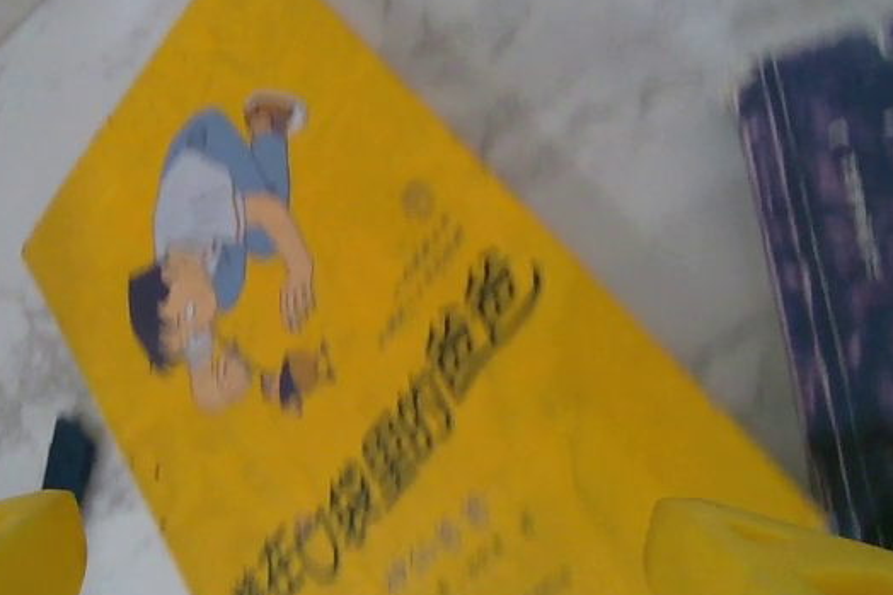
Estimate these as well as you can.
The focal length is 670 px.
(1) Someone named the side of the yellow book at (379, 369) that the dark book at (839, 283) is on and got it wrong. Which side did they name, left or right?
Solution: left
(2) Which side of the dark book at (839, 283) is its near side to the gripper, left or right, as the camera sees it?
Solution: left
